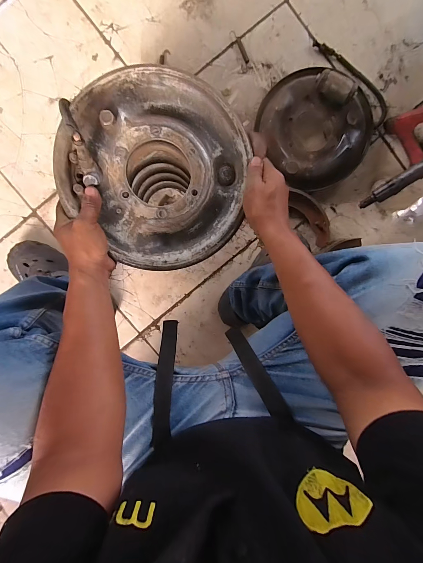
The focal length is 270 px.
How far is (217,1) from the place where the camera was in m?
0.658

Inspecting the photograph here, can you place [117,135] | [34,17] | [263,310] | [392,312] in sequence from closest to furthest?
[392,312] → [117,135] → [263,310] → [34,17]

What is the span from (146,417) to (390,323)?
33.2cm

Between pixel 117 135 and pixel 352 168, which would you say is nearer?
pixel 117 135

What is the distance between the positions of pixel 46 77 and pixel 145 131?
495mm

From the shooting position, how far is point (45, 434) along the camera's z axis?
27.5 cm

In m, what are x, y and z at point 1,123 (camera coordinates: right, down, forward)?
(-0.515, -0.387, 0.674)

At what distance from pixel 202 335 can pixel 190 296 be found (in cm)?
11.0

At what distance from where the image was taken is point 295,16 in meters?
0.667

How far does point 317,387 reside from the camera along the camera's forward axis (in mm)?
366

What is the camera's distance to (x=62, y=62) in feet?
2.164

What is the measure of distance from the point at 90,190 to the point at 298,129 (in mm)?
548

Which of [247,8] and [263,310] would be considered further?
[247,8]

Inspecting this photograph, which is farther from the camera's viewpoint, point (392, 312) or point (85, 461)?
point (392, 312)

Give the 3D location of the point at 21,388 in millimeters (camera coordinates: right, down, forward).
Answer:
(-208, 117, 300)

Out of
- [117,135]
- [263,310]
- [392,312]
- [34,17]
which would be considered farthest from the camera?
[34,17]

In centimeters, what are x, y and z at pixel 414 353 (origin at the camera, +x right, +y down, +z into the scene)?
(24.1, 8.5, 32.6)

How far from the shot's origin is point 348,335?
30.6cm

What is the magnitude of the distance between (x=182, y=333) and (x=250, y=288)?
245 millimetres

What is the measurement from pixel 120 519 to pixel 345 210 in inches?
29.94

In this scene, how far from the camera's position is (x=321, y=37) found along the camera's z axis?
67.4cm

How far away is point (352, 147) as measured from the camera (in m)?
0.656

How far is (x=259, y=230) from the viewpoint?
368 mm
